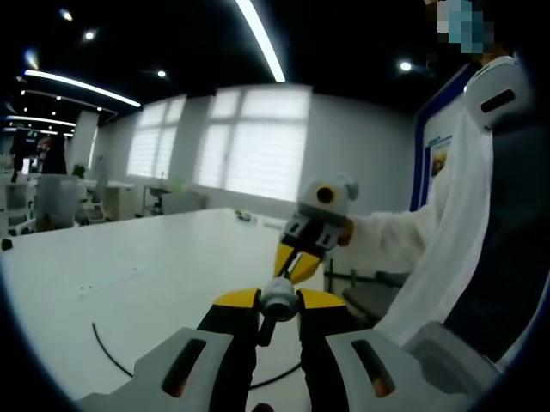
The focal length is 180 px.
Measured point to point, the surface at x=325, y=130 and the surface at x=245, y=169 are 1.27 m apart.
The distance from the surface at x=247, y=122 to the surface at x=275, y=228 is 1.83 m.
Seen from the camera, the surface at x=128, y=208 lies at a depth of 2.47 m.
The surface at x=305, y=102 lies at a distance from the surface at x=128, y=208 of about 3.44 m.
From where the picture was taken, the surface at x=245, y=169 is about 2.59 m away.
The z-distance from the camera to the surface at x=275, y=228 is 1.54 m.
